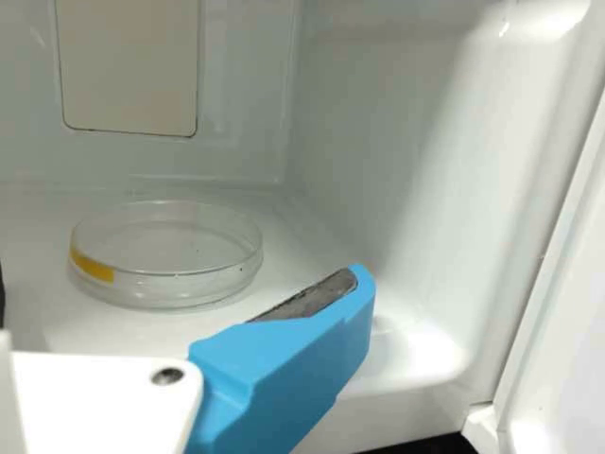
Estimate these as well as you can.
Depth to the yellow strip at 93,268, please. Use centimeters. It's about 18.5 cm away.
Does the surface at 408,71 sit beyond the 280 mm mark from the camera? no
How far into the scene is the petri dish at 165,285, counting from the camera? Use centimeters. Somewhere near 18.2 cm.
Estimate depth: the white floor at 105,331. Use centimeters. Its depth is about 17.2 cm.
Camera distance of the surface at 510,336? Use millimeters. 176 mm, roughly.
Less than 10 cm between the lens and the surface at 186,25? no
